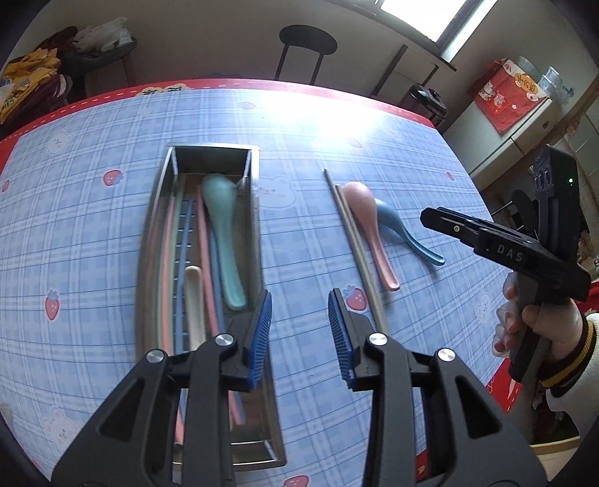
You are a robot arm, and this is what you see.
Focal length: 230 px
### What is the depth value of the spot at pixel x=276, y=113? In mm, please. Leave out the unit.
321

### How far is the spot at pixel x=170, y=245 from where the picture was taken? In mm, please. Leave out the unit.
186

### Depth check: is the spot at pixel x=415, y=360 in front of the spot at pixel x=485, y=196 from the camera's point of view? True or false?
true

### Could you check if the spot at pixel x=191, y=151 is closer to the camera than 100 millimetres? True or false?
false

